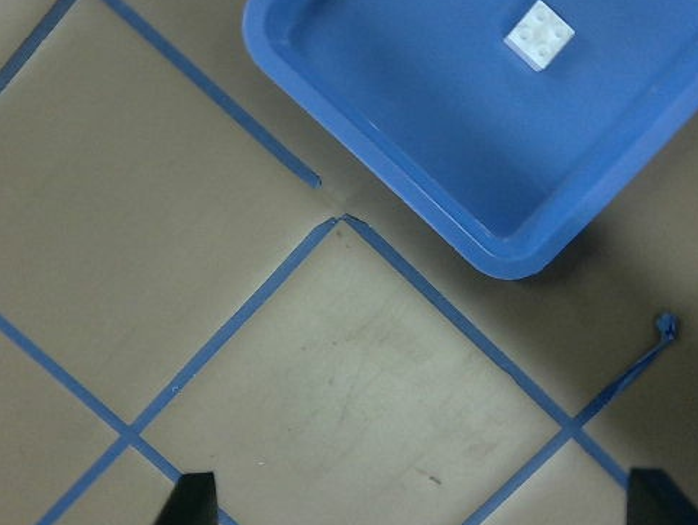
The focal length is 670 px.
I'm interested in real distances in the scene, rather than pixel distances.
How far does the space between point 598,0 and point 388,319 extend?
0.835ft

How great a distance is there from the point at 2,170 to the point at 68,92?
2.99 inches

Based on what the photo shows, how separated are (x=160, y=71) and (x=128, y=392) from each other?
234mm

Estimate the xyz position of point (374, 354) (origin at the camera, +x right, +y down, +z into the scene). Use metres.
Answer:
(0.018, 0.066, 0.484)

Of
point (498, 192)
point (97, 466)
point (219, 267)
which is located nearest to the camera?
point (498, 192)

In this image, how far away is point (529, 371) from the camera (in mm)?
476

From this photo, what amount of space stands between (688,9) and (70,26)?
1.360 ft

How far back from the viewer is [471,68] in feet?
1.43

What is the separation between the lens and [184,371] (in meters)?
0.50

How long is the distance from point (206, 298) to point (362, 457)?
0.16m

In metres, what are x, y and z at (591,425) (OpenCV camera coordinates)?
(0.173, 0.116, 0.477)

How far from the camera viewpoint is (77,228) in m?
0.49

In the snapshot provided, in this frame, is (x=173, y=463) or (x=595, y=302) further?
(x=173, y=463)

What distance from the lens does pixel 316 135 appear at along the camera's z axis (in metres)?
0.46

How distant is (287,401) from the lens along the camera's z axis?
1.629ft

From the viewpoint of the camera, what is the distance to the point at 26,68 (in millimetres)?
475

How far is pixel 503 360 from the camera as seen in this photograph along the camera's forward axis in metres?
0.47

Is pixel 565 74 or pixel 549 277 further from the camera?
pixel 549 277

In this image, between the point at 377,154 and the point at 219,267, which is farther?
the point at 219,267

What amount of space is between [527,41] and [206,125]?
0.739ft

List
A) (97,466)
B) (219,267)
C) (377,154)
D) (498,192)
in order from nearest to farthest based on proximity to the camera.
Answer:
1. (377,154)
2. (498,192)
3. (219,267)
4. (97,466)

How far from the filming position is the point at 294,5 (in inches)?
17.02

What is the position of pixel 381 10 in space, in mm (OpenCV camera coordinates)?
(21, -166, 436)
